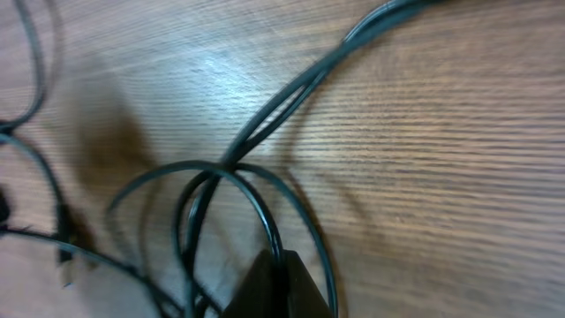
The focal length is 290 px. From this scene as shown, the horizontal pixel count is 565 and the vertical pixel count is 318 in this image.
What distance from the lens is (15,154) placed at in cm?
20.2

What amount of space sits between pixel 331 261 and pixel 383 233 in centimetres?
2.3

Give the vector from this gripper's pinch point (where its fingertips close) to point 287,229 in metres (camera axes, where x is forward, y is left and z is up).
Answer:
(0.024, -0.003, 0.005)

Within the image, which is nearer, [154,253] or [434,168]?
[434,168]

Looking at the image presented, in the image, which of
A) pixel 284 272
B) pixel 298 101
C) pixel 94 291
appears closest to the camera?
pixel 284 272

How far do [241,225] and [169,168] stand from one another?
4.7cm

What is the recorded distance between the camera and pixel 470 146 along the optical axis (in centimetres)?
9.1

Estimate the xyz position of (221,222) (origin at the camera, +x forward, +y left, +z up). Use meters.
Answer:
(0.132, 0.027, -0.030)

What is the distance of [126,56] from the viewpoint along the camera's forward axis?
0.151 metres

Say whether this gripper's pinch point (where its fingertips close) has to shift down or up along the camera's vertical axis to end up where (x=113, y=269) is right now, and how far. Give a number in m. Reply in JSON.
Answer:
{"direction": "down", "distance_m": 0.030}

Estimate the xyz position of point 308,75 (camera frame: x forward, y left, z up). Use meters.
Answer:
(0.109, -0.011, 0.031)

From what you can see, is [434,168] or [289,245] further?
[289,245]

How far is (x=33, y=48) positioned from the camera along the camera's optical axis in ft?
0.608

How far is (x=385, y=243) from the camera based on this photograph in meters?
0.103

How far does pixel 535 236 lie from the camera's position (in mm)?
85

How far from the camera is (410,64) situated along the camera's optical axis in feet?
0.316

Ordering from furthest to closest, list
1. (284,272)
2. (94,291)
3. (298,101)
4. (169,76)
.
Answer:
1. (94,291)
2. (169,76)
3. (298,101)
4. (284,272)

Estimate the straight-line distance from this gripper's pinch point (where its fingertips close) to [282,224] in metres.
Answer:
0.026

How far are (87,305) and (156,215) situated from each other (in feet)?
0.293

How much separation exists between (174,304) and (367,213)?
0.364ft

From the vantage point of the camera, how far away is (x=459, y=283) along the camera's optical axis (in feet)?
0.309

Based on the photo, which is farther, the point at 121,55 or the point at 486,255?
the point at 121,55

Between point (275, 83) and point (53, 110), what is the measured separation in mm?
157

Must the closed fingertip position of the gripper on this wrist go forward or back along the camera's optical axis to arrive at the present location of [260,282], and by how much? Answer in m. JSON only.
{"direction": "back", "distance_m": 0.025}

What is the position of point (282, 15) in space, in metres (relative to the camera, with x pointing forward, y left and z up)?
(0.114, -0.001, 0.057)

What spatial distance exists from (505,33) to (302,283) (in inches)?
3.69

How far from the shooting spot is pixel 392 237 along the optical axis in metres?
0.102
